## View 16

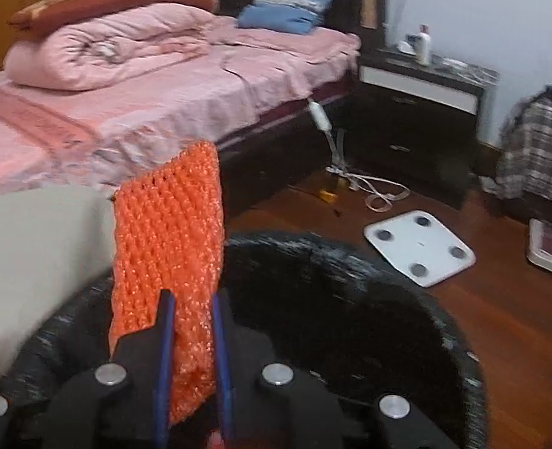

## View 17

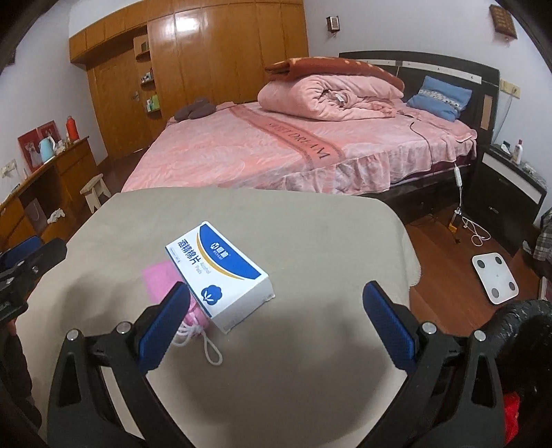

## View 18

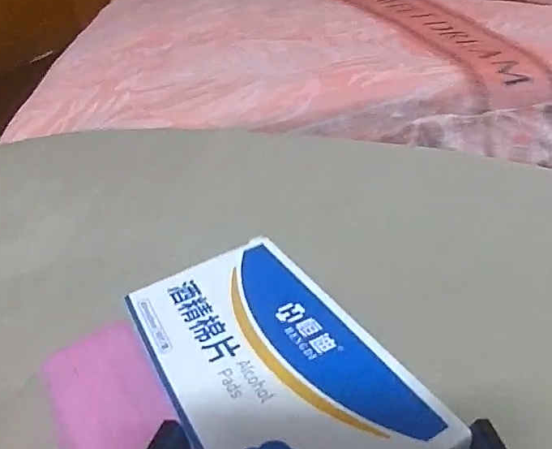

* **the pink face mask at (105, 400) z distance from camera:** 5.7 inches
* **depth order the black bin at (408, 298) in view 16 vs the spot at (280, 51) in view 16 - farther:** the spot at (280, 51) in view 16
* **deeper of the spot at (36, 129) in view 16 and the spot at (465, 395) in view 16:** the spot at (36, 129) in view 16
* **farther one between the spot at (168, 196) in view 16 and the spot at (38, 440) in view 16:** the spot at (168, 196) in view 16
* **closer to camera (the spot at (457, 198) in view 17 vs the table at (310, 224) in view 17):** the table at (310, 224) in view 17
